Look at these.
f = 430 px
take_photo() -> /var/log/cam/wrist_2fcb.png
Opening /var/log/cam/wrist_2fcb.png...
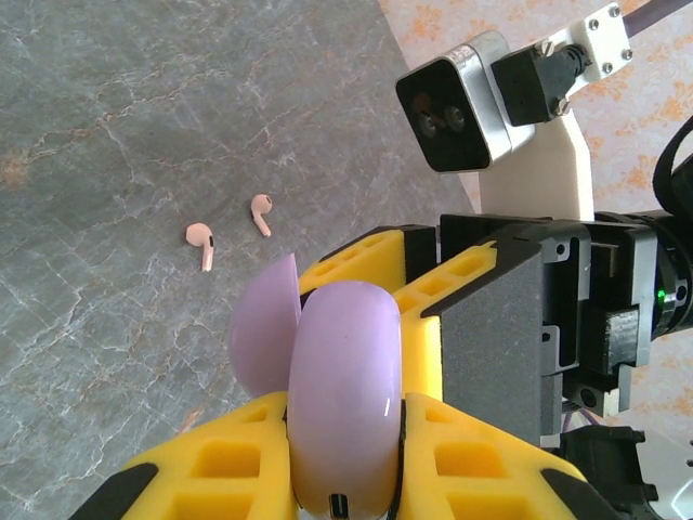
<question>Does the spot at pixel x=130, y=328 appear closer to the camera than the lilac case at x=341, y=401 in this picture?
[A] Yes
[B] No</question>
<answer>[B] No</answer>
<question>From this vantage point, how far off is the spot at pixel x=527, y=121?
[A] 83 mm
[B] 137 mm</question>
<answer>[B] 137 mm</answer>
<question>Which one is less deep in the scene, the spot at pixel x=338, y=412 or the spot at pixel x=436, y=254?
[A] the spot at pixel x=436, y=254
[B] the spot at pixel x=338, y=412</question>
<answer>[B] the spot at pixel x=338, y=412</answer>
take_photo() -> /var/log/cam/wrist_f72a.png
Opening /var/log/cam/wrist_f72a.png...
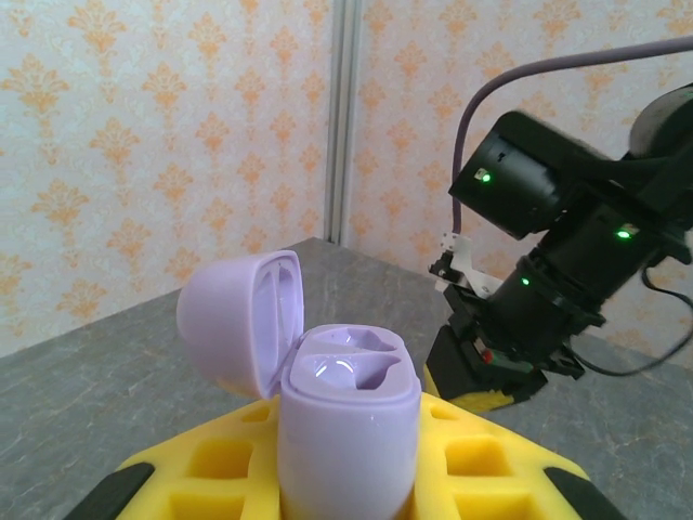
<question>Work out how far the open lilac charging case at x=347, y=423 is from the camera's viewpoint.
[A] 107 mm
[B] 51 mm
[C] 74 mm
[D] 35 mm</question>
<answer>[B] 51 mm</answer>
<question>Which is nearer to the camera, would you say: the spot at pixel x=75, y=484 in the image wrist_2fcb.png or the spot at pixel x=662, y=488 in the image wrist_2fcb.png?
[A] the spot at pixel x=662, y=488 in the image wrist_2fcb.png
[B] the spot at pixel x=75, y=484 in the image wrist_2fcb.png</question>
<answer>[B] the spot at pixel x=75, y=484 in the image wrist_2fcb.png</answer>
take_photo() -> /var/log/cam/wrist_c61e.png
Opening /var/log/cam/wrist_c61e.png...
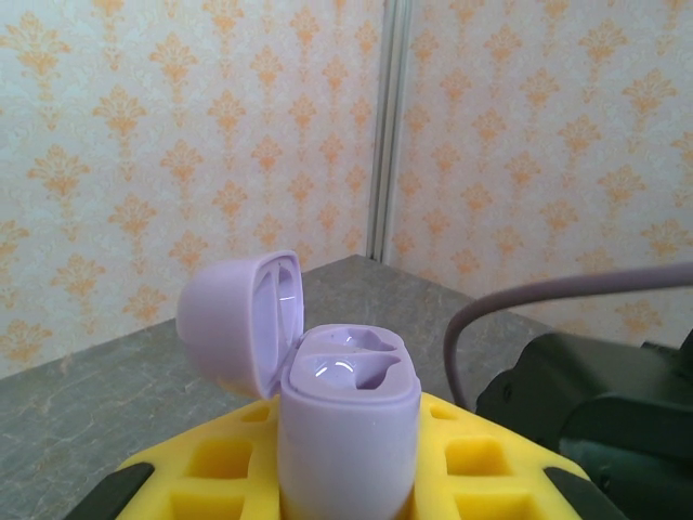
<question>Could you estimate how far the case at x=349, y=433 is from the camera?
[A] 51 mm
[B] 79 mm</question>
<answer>[A] 51 mm</answer>
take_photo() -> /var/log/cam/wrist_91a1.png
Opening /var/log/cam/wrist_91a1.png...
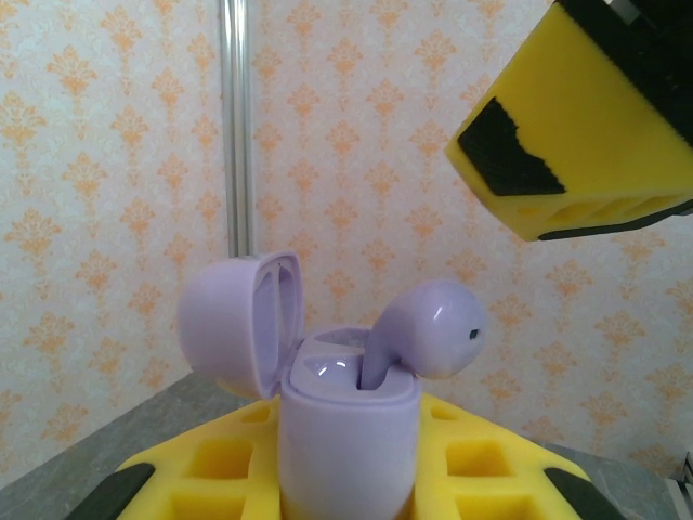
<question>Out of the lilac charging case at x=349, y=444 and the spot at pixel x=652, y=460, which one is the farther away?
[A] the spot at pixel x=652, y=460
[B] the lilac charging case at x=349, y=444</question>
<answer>[A] the spot at pixel x=652, y=460</answer>
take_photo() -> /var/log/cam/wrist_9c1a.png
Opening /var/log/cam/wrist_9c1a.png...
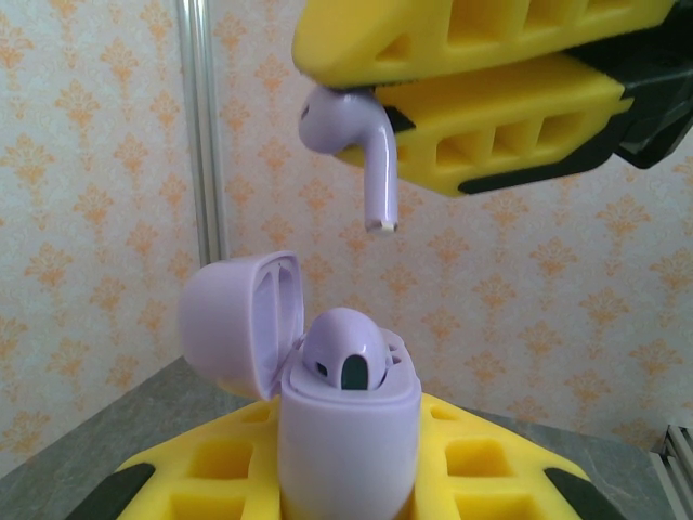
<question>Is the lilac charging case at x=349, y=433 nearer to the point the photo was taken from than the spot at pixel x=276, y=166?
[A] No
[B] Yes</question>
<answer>[B] Yes</answer>
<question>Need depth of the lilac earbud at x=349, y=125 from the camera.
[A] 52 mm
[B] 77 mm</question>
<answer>[B] 77 mm</answer>
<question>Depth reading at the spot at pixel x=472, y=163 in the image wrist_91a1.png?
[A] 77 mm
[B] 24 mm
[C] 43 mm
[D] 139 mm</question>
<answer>[A] 77 mm</answer>
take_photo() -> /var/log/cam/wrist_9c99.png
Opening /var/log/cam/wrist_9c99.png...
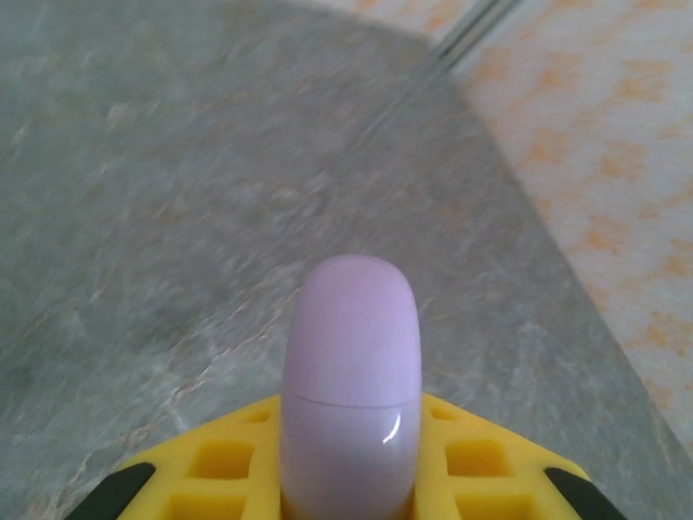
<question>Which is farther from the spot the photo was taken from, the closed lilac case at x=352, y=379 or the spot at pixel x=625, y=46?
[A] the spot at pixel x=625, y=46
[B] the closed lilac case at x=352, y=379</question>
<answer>[A] the spot at pixel x=625, y=46</answer>
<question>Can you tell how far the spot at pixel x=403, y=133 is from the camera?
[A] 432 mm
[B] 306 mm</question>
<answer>[A] 432 mm</answer>
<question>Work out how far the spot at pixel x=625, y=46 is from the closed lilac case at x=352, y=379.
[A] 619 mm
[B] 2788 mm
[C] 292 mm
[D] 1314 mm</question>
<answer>[A] 619 mm</answer>
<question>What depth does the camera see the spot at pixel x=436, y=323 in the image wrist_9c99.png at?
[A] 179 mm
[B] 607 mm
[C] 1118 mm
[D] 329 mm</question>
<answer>[D] 329 mm</answer>
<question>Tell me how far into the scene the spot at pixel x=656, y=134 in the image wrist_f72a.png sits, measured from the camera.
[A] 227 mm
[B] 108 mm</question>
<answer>[A] 227 mm</answer>
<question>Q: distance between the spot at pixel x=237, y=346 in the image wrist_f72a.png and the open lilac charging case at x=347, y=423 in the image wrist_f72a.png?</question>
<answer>20 mm</answer>
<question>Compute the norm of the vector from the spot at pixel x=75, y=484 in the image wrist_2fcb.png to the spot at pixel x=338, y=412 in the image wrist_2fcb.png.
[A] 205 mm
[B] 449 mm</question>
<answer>[A] 205 mm</answer>
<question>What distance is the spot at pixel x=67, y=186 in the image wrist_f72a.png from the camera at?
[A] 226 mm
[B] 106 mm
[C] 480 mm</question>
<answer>[C] 480 mm</answer>
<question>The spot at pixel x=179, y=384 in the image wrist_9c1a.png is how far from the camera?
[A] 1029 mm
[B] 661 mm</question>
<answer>[B] 661 mm</answer>
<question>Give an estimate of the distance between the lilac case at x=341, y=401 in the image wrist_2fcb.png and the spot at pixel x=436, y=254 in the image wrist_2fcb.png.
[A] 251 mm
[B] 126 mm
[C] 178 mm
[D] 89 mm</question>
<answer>[B] 126 mm</answer>
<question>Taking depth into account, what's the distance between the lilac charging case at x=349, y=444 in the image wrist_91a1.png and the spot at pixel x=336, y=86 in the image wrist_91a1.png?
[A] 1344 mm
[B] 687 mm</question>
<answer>[B] 687 mm</answer>
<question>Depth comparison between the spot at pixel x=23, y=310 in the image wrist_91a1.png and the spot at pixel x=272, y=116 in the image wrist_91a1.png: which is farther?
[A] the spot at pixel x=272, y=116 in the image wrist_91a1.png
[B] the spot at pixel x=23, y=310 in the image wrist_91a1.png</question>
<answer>[A] the spot at pixel x=272, y=116 in the image wrist_91a1.png</answer>
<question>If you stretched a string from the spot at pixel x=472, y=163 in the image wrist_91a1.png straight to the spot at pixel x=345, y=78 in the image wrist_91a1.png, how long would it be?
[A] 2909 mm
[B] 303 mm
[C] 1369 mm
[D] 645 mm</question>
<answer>[D] 645 mm</answer>
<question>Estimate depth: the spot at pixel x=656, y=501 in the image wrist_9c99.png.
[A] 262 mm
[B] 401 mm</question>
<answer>[B] 401 mm</answer>
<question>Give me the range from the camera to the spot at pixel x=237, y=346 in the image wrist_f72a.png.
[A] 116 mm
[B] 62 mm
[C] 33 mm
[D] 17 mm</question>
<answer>[B] 62 mm</answer>
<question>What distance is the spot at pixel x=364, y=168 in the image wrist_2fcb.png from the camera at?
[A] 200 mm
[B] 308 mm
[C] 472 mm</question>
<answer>[C] 472 mm</answer>
